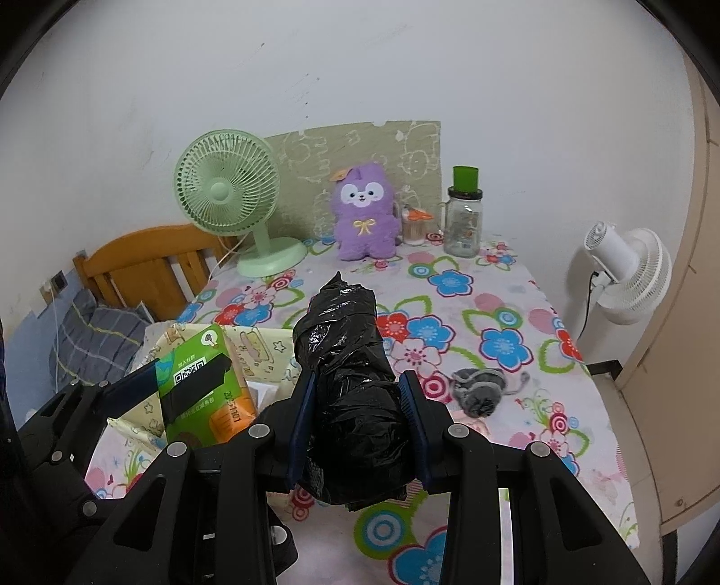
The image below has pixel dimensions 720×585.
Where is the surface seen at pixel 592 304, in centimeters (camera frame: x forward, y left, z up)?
(56.6, -65.2, 1.1)

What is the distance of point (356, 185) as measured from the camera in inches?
21.82

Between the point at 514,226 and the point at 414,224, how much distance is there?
30.3 cm

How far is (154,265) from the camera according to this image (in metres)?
0.76

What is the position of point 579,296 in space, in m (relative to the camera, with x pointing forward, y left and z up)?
(0.728, -0.764, 0.042)

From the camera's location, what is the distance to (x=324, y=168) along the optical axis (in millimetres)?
598

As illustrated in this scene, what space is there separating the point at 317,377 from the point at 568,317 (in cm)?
102.2

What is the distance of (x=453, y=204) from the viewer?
49.6cm

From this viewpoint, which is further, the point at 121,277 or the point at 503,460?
the point at 121,277

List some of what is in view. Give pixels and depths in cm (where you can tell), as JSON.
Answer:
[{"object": "wooden chair", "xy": [144, 261], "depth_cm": 74.4}, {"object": "green desk fan", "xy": [229, 198], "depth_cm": 42.5}, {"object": "box", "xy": [266, 346], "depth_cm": 28.1}, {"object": "pack", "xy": [197, 383], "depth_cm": 12.2}, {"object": "purple plush toy", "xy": [364, 211], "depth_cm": 54.0}, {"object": "white fan", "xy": [625, 269]}]

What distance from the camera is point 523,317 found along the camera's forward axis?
15.12 inches

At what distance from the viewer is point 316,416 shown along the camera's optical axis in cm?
10.3

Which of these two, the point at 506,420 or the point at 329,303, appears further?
the point at 506,420

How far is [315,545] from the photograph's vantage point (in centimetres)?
17.8

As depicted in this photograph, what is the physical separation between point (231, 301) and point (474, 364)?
17.60 inches

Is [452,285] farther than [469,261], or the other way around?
[469,261]

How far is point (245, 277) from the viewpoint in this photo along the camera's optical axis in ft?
1.90

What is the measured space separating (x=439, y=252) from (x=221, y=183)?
45.7 centimetres
